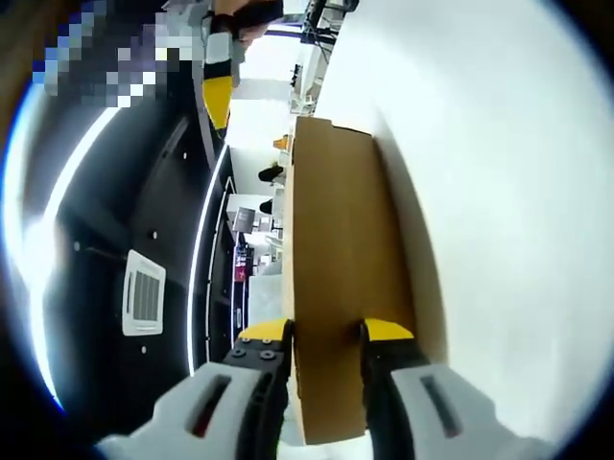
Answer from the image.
Can you see whether pixel [487, 255] or pixel [246, 67] is farther from the camera?
=> Pixel [246, 67]
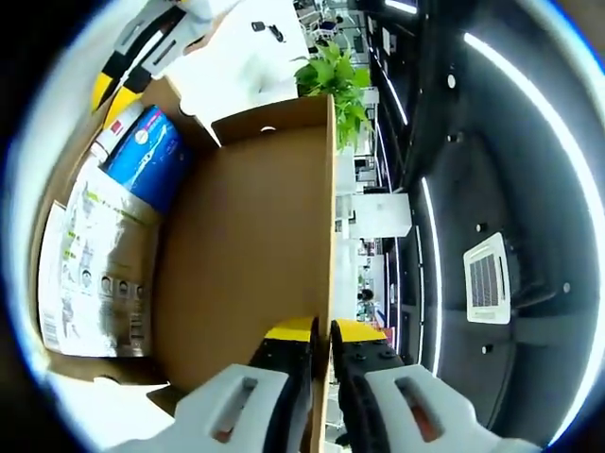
Can you see whether pixel [369, 190] or pixel [164, 336] is farther from the camera?
=> Pixel [369, 190]
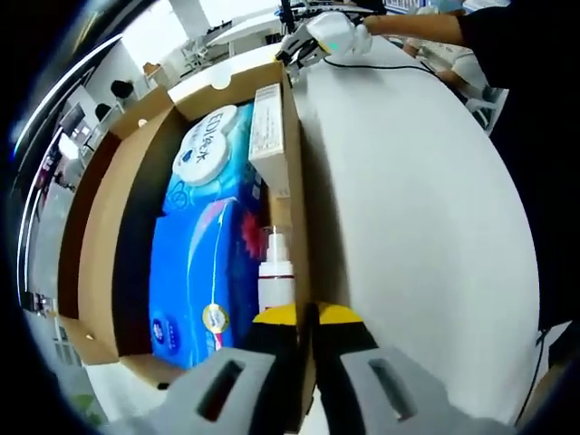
Can you see whether pixel [358, 266] or pixel [412, 97] is farther from the camera?
=> Pixel [412, 97]
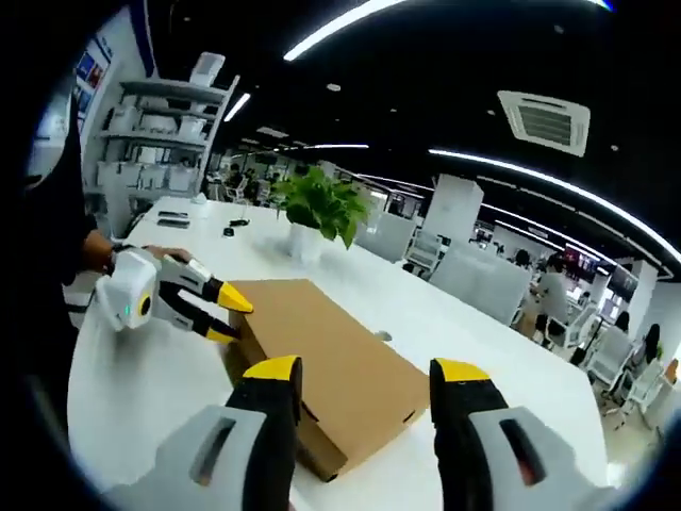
Can you see whether pixel [444, 338] or pixel [285, 158] is farther from the camera?
=> Pixel [285, 158]
